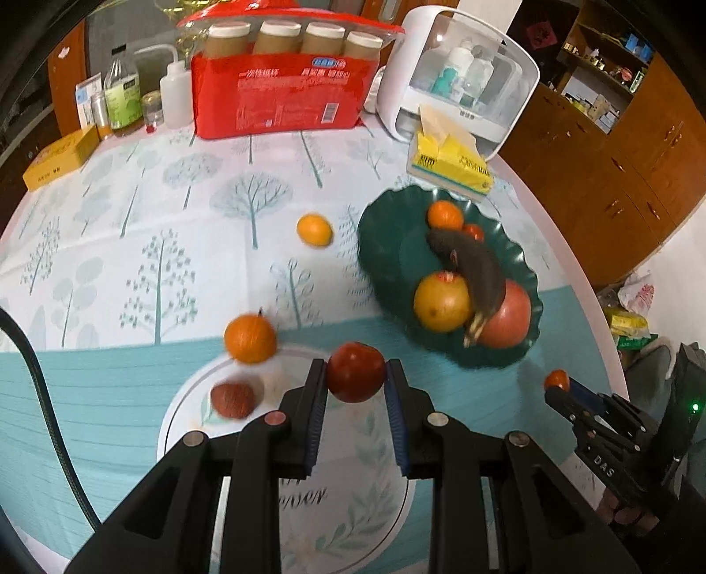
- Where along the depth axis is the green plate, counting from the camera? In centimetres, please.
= 28.1
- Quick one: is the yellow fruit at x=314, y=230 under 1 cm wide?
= No
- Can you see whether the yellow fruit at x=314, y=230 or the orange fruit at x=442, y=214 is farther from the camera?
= orange fruit
